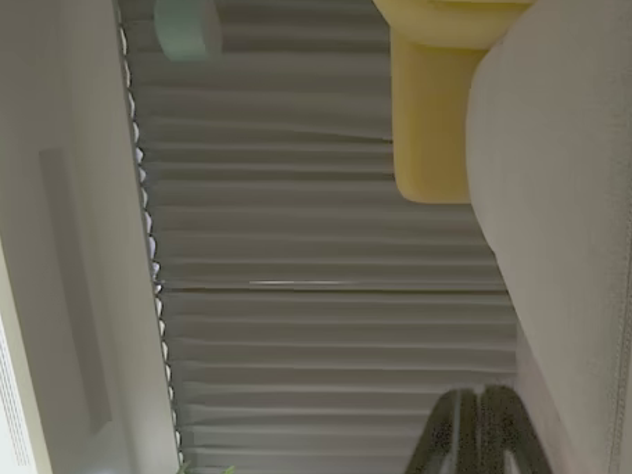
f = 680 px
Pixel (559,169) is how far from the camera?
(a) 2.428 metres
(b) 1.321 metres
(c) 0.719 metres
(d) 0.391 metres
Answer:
(c)
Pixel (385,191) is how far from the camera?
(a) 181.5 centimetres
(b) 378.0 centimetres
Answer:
(b)
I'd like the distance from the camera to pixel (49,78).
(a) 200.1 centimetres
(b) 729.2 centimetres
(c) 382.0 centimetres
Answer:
(c)
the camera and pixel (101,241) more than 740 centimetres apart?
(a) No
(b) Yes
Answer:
(a)
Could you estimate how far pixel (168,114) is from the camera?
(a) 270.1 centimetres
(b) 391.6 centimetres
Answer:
(b)
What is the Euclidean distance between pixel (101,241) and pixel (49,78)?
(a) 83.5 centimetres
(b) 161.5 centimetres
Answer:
(a)
